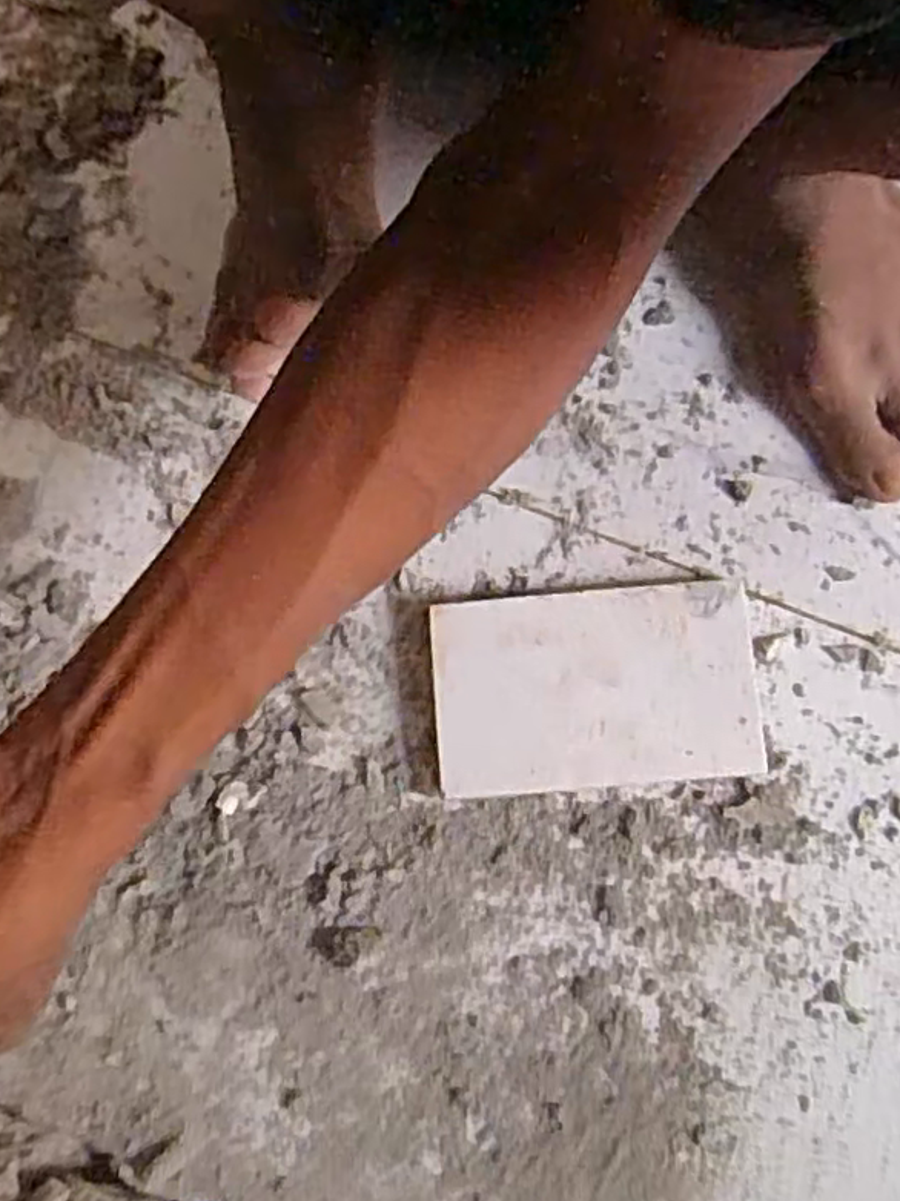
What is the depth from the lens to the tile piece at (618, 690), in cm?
44.5
